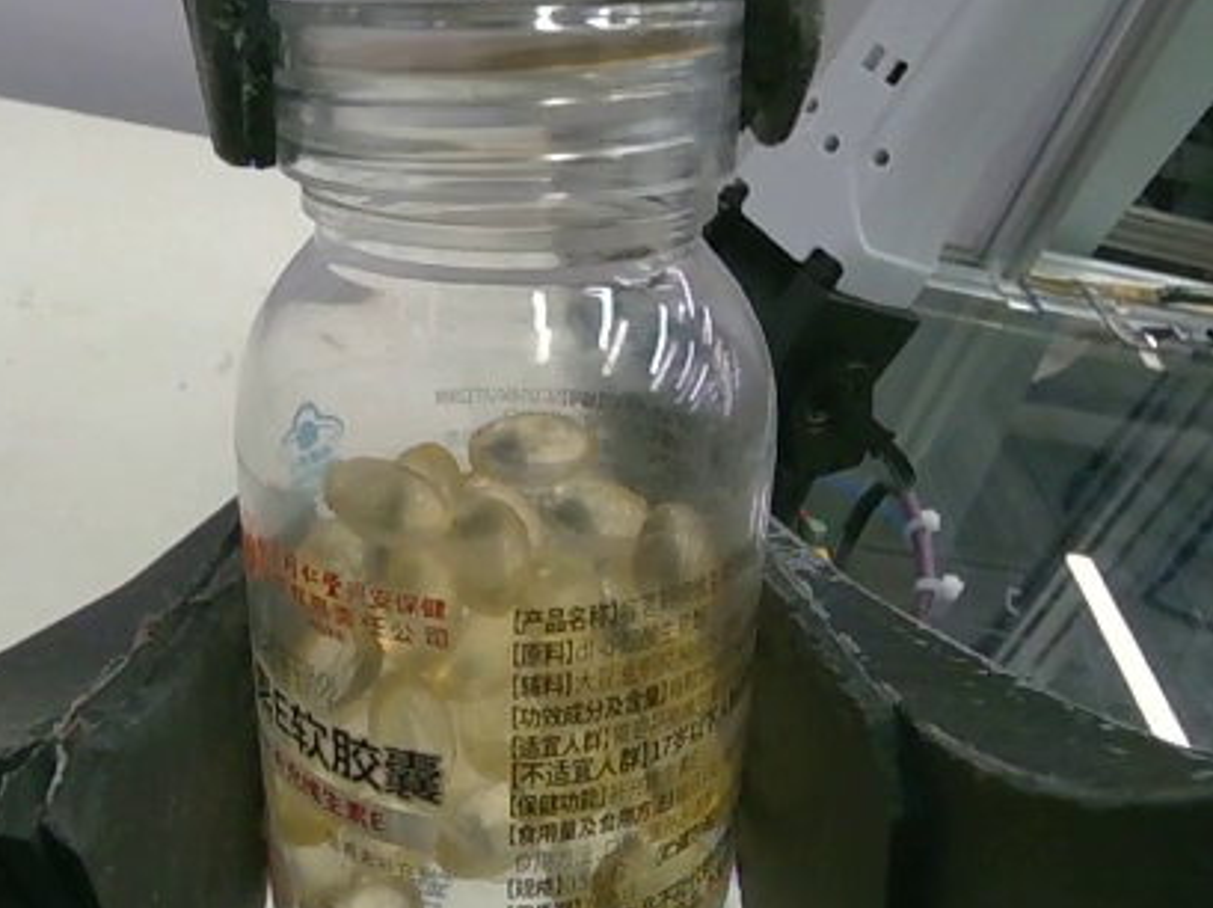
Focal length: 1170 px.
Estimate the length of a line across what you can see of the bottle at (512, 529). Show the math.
True span ≈ 4.8 cm
Opposite edges: (244, 529), (763, 529)
Apparent span = 763 − 244 = 519 px
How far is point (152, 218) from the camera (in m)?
0.590
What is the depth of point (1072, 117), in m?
0.721
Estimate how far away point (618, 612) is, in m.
0.099
